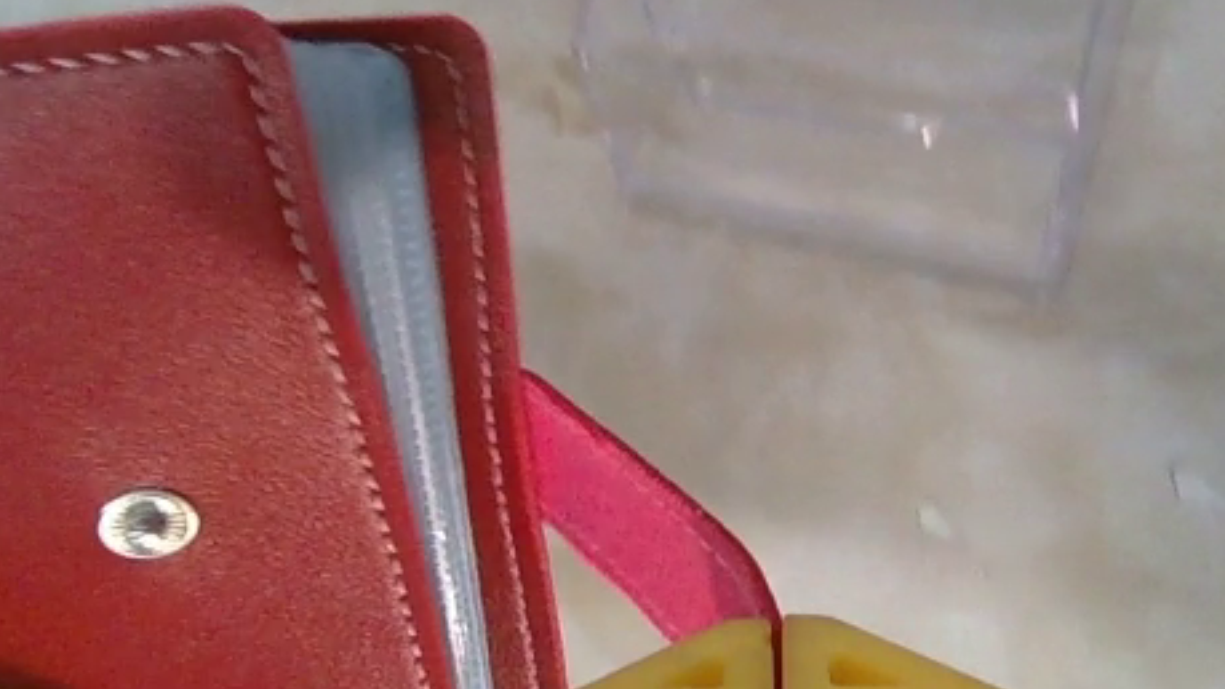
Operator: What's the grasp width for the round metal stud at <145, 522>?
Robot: roughly 0.010 meters
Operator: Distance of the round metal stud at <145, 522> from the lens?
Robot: roughly 0.113 meters
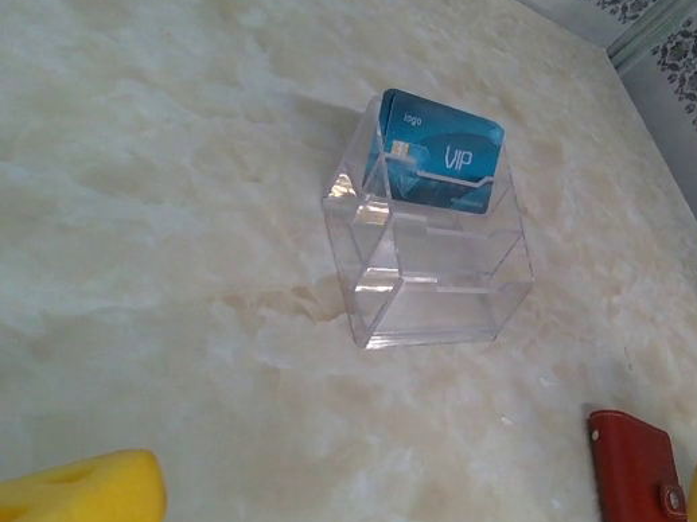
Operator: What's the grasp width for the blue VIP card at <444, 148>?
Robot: roughly 0.057 meters
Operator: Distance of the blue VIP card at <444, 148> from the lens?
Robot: roughly 0.306 meters
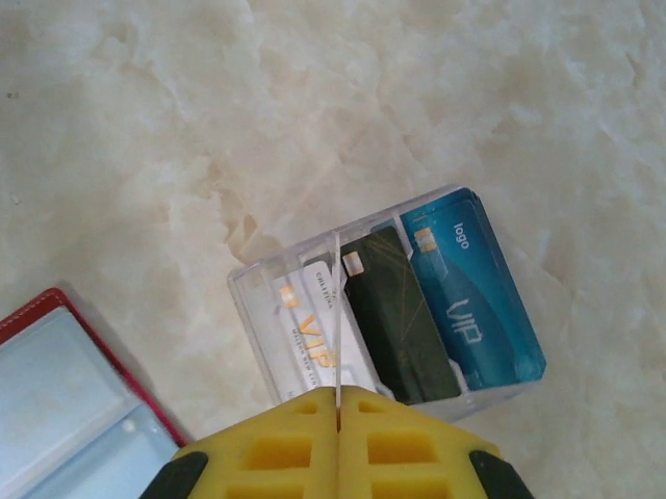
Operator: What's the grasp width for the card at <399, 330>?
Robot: roughly 0.034 meters
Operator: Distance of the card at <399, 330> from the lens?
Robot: roughly 0.193 meters
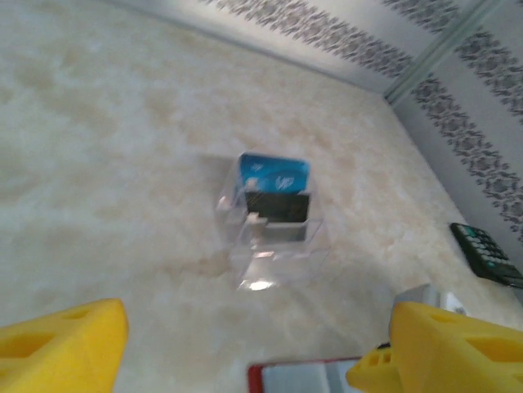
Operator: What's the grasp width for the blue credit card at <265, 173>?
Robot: roughly 0.039 meters
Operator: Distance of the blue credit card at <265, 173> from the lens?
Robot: roughly 0.342 meters
